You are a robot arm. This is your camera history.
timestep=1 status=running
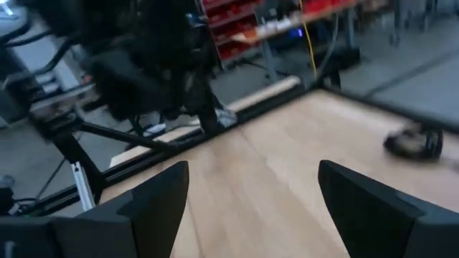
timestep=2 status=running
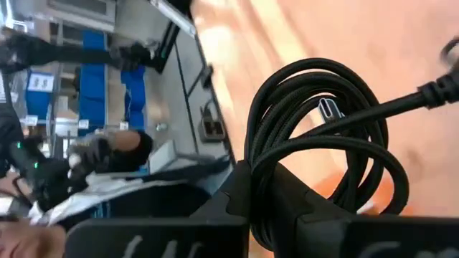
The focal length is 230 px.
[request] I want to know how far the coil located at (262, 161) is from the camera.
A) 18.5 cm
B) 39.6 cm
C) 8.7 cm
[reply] C
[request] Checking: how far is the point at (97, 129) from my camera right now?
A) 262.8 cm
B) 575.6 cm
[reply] A
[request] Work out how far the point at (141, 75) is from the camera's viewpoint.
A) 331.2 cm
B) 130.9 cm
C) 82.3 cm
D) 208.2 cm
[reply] A
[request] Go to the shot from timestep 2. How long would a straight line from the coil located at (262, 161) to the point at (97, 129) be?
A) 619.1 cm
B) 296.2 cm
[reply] B
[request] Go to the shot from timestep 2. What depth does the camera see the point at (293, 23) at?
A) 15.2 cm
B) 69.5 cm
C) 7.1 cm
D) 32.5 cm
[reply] D
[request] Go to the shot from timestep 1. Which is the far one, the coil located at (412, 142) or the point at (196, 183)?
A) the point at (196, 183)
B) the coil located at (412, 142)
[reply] A
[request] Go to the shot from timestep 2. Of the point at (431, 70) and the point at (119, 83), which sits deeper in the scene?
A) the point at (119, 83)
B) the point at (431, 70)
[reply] A
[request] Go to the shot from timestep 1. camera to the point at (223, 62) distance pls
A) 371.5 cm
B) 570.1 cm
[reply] A
